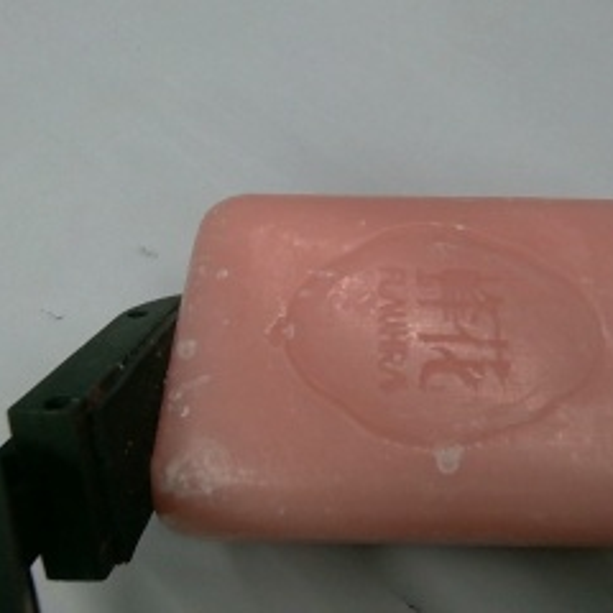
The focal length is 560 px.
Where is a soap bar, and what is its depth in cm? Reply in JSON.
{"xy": [438, 389], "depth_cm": 7.0}
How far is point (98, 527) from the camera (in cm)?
6.7
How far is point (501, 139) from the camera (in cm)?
13.7
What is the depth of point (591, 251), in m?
0.081
